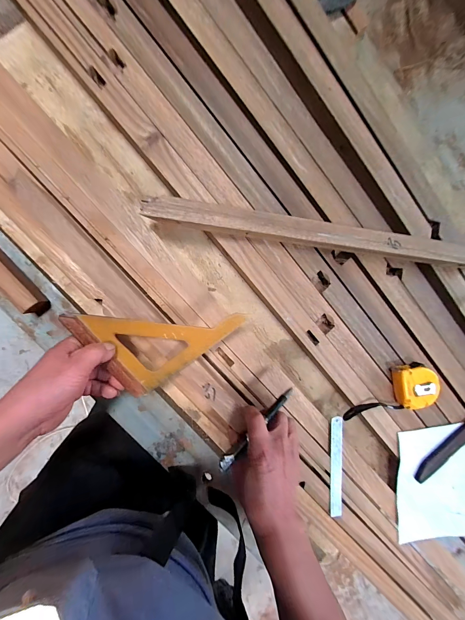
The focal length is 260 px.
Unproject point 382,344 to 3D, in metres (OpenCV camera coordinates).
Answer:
(0.251, 0.058, 0.437)

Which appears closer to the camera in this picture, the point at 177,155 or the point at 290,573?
the point at 290,573

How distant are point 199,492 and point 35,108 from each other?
0.65m

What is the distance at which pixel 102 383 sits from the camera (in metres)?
0.34

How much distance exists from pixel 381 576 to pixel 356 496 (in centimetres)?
16.9

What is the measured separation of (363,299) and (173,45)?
0.46m

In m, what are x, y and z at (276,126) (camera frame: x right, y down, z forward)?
(0.064, -0.267, 0.381)

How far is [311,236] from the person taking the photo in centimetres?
36.8

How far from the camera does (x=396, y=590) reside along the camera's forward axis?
0.48 meters

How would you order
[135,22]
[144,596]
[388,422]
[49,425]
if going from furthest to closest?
1. [388,422]
2. [135,22]
3. [49,425]
4. [144,596]

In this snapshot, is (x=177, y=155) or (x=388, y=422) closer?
(x=177, y=155)

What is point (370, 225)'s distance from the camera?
0.41 meters

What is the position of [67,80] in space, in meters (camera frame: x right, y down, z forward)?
(-0.235, -0.328, 0.373)

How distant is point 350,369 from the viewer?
431mm

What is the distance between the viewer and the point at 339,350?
425 mm

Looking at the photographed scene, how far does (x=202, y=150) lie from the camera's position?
0.37 m

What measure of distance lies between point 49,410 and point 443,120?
1879 millimetres

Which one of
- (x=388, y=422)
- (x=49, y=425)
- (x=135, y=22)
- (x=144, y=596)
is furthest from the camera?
(x=388, y=422)

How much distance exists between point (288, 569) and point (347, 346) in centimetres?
29.2

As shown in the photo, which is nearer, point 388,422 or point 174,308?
point 174,308

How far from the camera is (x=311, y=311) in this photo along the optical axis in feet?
1.35

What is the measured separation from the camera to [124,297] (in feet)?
1.10

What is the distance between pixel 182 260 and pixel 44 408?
25.8 cm
